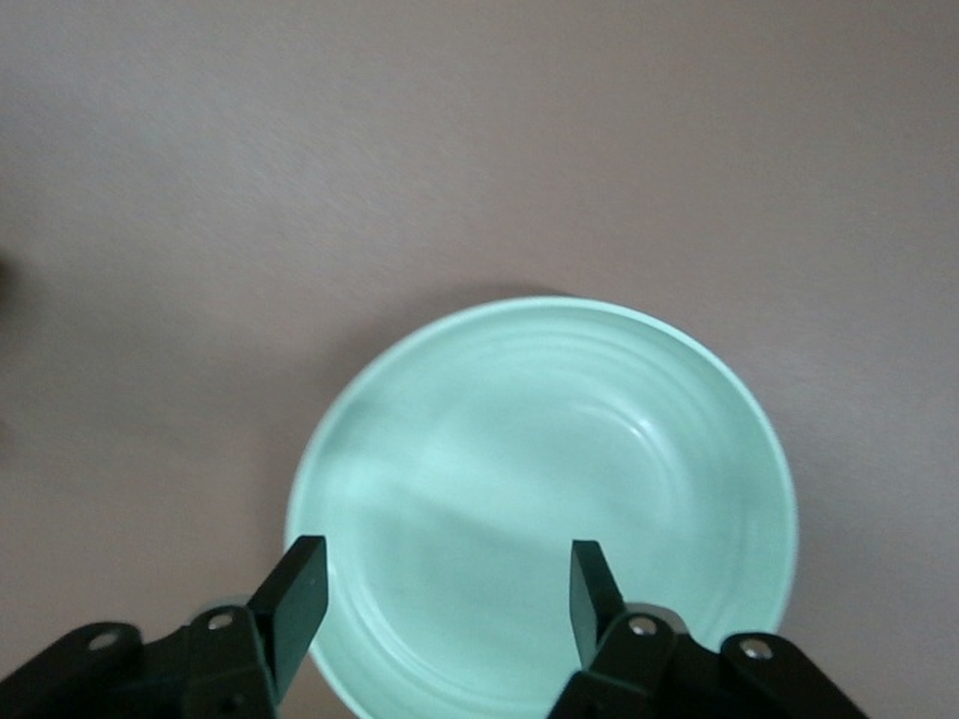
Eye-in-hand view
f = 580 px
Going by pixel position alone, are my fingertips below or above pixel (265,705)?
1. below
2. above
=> 2
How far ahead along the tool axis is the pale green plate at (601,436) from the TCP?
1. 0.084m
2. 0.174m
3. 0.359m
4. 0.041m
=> 1
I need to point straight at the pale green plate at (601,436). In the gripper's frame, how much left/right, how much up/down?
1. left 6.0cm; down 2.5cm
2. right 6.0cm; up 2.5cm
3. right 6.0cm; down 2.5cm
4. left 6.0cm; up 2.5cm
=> 2
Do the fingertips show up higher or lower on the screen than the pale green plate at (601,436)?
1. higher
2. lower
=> 2
